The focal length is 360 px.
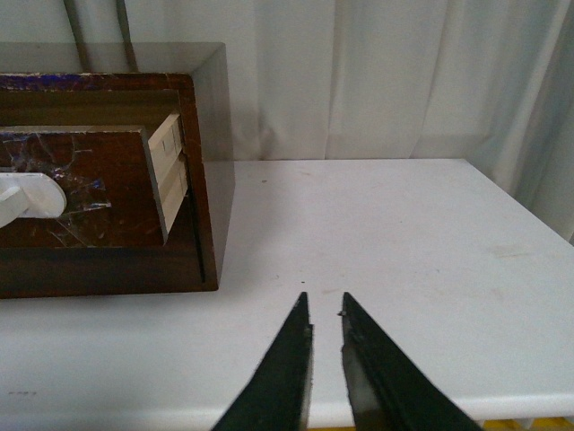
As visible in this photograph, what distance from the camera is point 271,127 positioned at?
2.090ft

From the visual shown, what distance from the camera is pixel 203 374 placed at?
0.293 meters

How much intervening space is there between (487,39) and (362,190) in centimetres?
31.8

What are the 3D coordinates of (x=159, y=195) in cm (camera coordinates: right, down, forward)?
(-8.1, -1.5, 22.6)

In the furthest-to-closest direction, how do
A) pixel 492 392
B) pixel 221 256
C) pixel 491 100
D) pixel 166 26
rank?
pixel 491 100 → pixel 166 26 → pixel 221 256 → pixel 492 392

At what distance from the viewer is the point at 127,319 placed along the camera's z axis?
1.115 ft

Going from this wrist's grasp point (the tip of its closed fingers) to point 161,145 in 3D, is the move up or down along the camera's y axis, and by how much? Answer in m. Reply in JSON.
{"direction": "up", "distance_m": 0.071}

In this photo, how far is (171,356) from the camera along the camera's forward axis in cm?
30.6

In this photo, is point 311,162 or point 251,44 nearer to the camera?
point 251,44

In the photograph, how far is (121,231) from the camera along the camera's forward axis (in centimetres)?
22.8

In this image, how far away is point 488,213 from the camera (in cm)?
52.5

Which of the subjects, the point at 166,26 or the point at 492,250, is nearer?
the point at 492,250

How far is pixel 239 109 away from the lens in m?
0.616

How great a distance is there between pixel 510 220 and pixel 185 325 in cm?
46.3

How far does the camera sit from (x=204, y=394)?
27.8cm

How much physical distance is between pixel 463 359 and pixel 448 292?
0.088 metres

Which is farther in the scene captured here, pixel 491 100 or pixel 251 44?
pixel 491 100

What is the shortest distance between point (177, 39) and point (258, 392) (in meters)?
0.590

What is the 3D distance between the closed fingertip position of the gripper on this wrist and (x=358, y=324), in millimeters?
19

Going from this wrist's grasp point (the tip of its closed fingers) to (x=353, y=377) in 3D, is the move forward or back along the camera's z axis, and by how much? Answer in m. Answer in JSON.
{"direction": "back", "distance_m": 0.017}

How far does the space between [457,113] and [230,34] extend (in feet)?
1.368

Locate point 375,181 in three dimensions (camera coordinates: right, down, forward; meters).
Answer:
(0.150, -0.064, 0.604)

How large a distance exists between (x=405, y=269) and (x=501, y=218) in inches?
8.15

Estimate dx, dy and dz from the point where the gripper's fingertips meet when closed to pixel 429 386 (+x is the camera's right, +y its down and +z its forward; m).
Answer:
(0.019, 0.009, -0.034)

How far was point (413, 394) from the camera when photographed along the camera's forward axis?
0.064 meters

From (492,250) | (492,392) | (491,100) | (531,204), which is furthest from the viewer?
(531,204)

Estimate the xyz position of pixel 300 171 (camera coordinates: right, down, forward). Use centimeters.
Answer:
(2.3, -8.5, 63.6)
